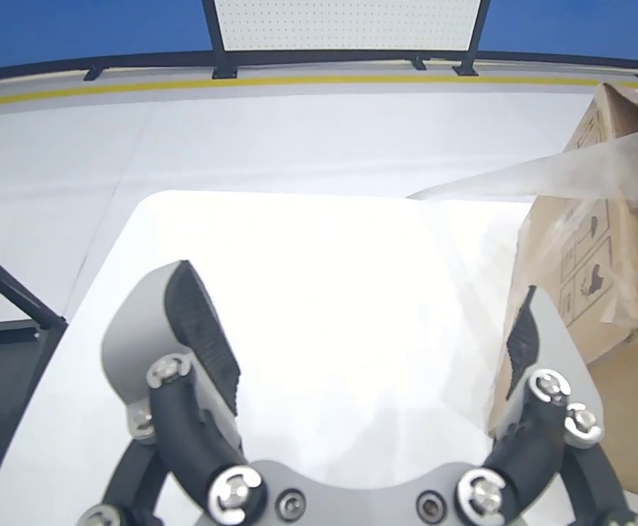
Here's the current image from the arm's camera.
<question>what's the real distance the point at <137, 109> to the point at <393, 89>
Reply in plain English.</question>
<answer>Around 1.344 m.</answer>
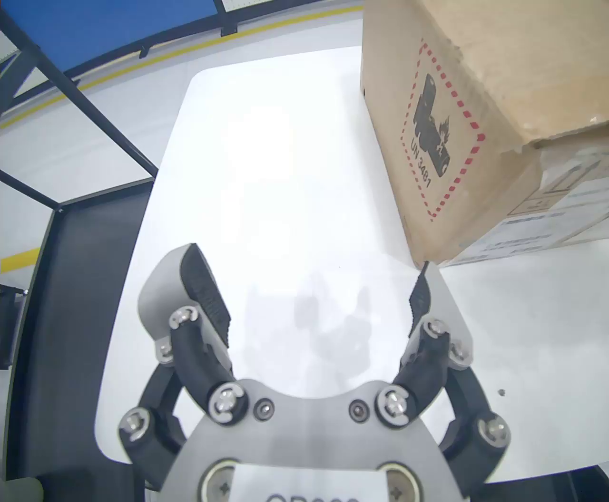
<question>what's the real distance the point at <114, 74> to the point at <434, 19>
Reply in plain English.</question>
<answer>Around 2.610 m.</answer>
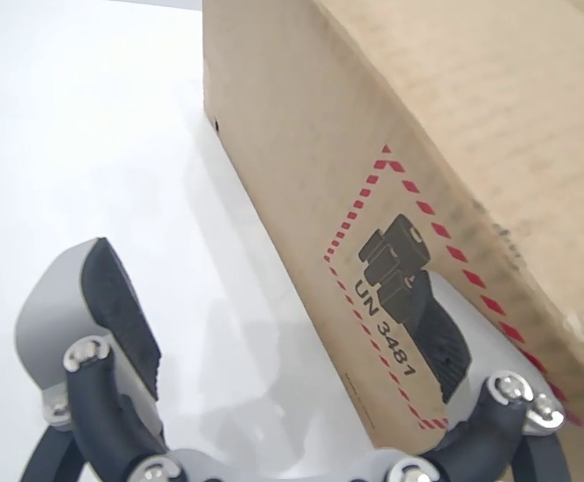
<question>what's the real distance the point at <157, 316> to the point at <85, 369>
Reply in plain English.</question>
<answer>Around 0.150 m.</answer>
